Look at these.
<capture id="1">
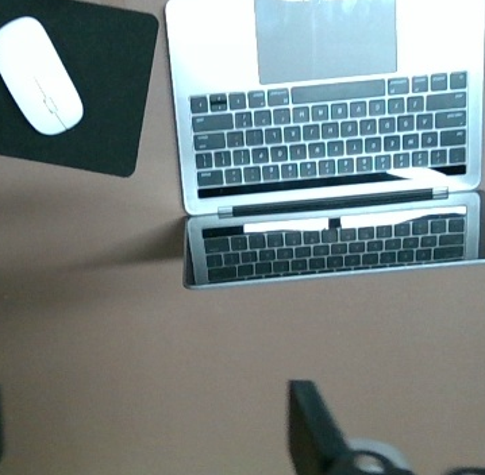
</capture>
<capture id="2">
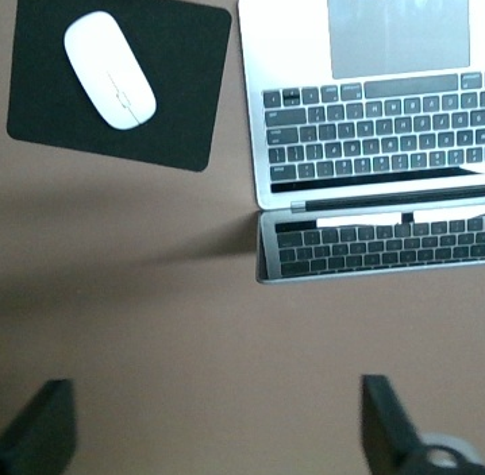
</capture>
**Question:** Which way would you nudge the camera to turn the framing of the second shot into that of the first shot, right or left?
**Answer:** Right

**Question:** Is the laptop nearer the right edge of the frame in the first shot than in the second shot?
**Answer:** No

